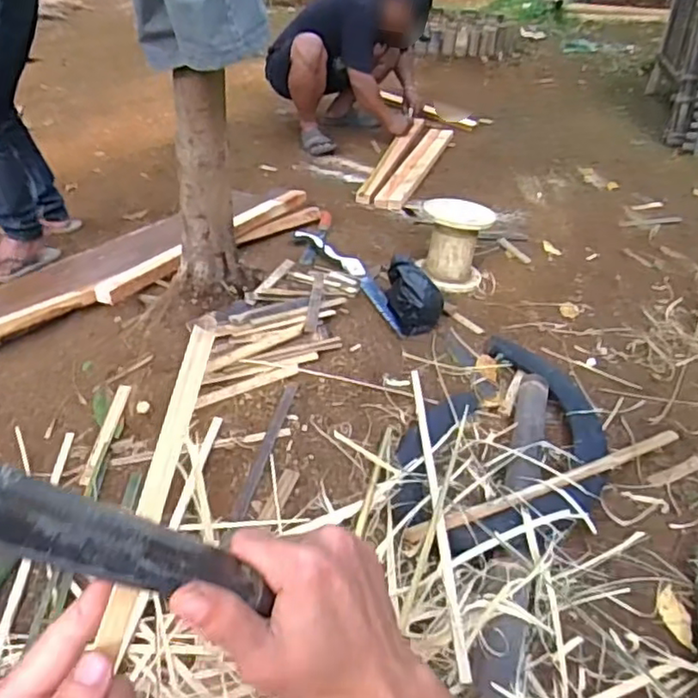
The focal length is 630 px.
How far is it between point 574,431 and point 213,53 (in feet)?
3.208

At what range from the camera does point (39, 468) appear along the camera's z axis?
115.5 centimetres

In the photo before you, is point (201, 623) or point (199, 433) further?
point (199, 433)

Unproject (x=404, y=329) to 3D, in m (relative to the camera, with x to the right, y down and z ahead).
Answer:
(0.137, -0.048, 1.558)

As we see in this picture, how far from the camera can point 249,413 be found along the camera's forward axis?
123.4cm

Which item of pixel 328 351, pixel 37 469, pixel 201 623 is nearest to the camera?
pixel 201 623

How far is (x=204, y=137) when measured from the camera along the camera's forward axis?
1.240m

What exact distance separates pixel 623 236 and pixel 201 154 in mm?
1583

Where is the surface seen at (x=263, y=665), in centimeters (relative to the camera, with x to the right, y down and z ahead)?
(-4.1, 15.2, 30.4)

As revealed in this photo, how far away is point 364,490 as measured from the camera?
44.09 inches

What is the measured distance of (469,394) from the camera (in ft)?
4.533

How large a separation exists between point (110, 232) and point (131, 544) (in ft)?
6.421

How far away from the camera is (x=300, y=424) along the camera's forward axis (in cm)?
120.5

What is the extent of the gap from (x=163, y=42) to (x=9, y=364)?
0.793m

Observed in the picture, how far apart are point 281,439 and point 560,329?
2.907ft

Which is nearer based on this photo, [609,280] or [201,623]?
[201,623]

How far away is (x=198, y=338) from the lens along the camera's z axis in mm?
336

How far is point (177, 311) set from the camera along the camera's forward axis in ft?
4.640

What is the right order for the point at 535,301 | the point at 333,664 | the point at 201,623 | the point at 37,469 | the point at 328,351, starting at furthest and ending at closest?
the point at 535,301, the point at 328,351, the point at 37,469, the point at 333,664, the point at 201,623

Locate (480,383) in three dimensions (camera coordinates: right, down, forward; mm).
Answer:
(294, 78, 1418)

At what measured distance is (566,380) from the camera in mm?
1420

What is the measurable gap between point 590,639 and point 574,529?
0.602ft

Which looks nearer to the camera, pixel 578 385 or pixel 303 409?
pixel 303 409
